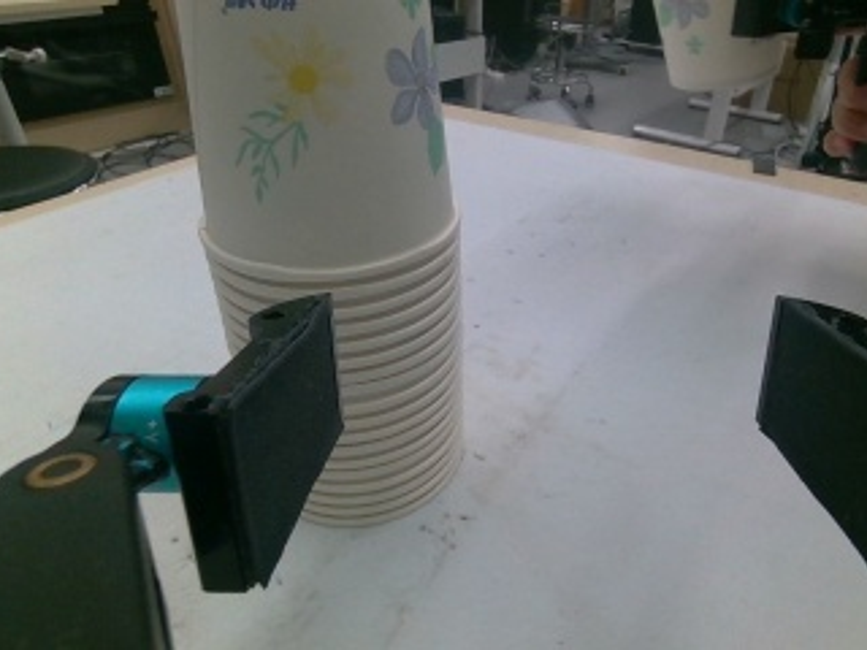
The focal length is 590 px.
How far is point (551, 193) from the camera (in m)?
0.441
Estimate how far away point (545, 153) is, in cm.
52.3
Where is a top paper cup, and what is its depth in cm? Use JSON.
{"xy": [318, 109], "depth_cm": 12.5}
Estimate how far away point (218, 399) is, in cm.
7.0
